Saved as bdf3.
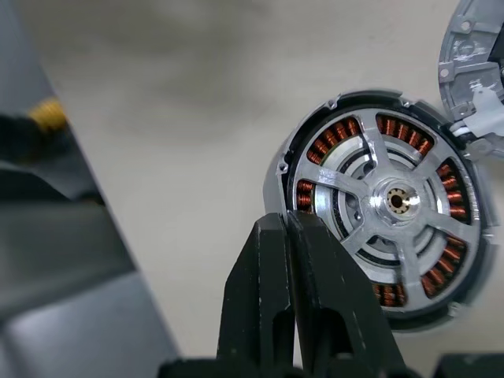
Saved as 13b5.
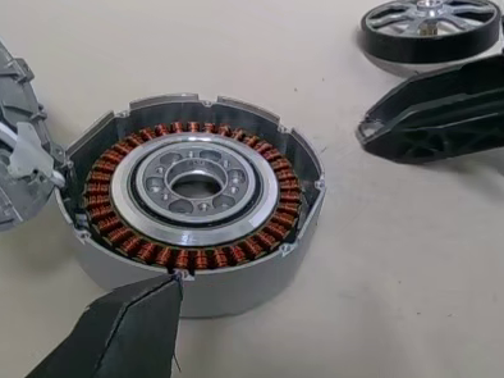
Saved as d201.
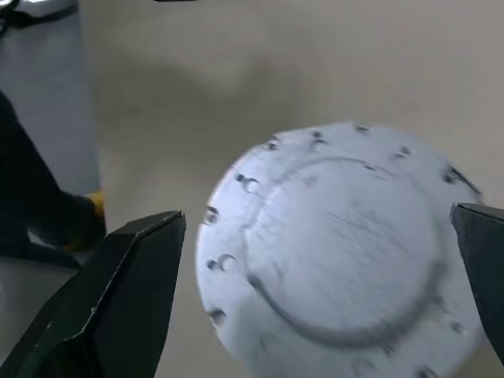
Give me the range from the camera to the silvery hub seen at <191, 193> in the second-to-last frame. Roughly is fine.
That's 164 mm.
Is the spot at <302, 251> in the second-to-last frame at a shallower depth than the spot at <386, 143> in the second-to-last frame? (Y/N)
Y
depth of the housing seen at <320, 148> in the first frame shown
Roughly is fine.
It's 127 mm away.
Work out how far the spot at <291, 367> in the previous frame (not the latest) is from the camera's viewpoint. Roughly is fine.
The depth is 148 mm.
